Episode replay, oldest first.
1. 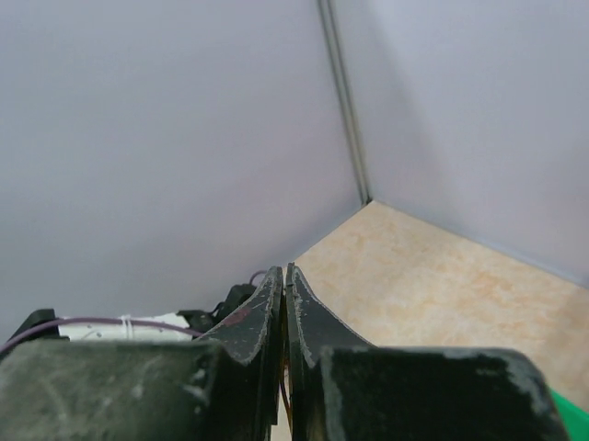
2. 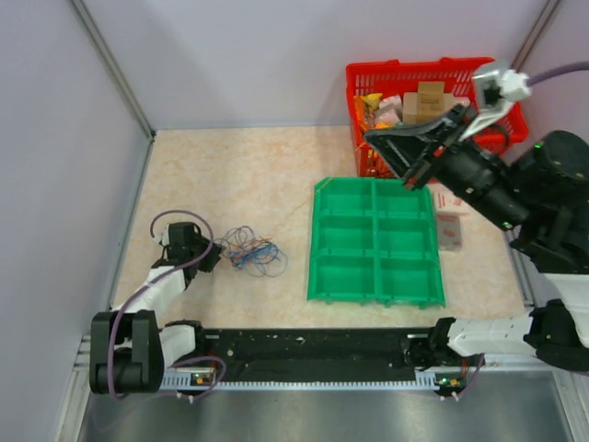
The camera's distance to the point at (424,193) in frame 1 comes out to 96.0 centimeters.
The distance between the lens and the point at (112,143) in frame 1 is 69.8 centimeters.
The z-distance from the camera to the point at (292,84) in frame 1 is 88.1 centimeters.
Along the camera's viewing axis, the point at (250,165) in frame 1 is 89.6 centimeters out.
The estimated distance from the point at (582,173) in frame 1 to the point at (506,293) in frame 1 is 28.0 centimeters.
